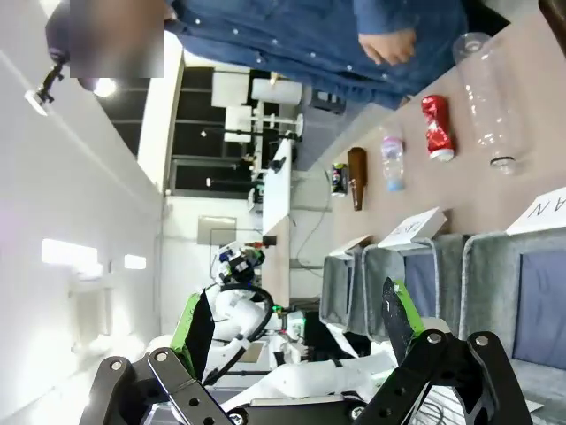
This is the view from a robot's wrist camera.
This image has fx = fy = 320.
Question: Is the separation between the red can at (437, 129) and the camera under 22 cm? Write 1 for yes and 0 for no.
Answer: 0

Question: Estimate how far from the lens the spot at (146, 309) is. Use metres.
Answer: 4.260 m

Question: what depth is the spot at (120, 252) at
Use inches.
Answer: 137.4 in

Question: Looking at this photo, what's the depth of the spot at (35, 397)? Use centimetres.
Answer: 149.1 cm

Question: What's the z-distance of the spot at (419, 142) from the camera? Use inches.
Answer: 26.8 in

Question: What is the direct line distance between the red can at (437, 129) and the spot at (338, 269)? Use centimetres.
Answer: 62.1 cm

